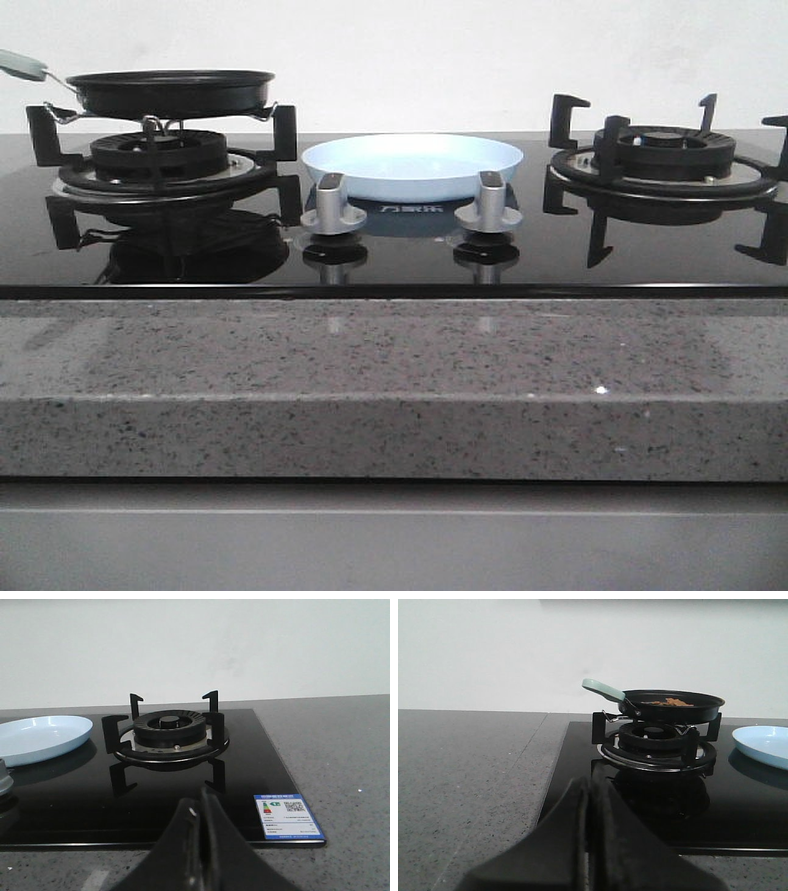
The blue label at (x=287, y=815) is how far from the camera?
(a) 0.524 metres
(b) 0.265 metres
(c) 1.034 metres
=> b
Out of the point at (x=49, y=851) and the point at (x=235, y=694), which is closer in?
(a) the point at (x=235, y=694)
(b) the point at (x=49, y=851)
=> b
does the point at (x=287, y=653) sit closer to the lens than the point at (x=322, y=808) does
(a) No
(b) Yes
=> a
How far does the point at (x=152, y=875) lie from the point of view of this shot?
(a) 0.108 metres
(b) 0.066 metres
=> b
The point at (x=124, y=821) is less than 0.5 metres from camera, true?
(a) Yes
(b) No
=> a
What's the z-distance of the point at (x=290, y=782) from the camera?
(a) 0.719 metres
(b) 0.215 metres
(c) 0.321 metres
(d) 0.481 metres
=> c
